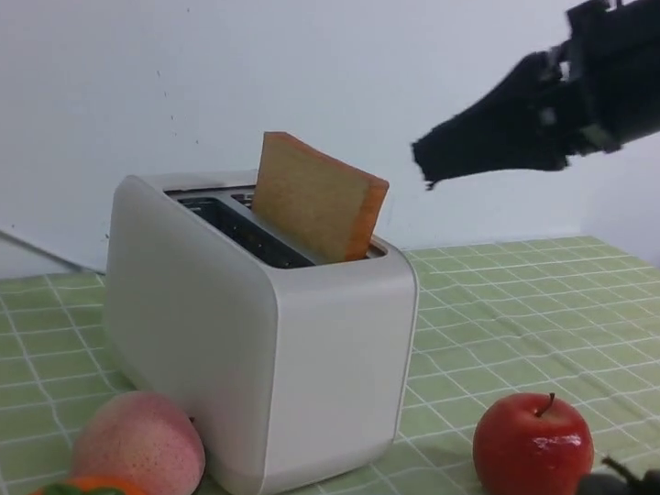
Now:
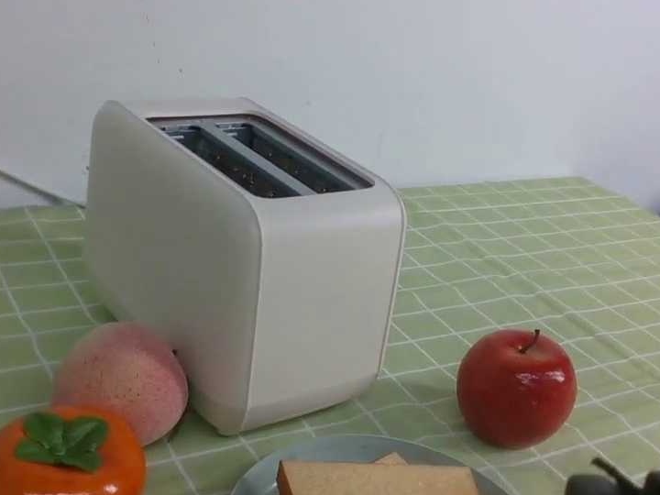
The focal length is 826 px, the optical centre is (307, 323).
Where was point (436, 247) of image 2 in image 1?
[449, 308]
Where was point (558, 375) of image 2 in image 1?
[575, 439]
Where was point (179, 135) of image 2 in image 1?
[196, 207]
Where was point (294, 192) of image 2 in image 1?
[309, 261]
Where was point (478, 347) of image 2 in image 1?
[494, 411]
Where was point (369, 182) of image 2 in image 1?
[383, 251]
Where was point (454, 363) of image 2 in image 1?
[470, 426]
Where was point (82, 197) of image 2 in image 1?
[101, 265]
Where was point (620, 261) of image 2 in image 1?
[633, 320]
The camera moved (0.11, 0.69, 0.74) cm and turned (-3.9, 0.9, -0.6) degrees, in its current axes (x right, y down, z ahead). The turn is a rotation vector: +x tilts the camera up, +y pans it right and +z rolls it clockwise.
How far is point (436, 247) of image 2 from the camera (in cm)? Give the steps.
Match in image 1: (449, 308)
Lens distortion: small
Corrected for the turn = (449, 308) rotated by (3.9, -0.9, 0.6) degrees = (437, 253)
Disparity in y = 253 - 247 = 6 px, too small to triangulate
Estimated depth ≈ 90.0 cm
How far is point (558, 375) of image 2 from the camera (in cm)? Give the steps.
Match in image 1: (575, 439)
Lens distortion: small
Corrected for the turn = (575, 439) rotated by (3.9, -0.9, 0.6) degrees = (558, 384)
Disparity in y = 384 - 375 = 9 px, too small to triangulate
Estimated depth ≈ 54.0 cm
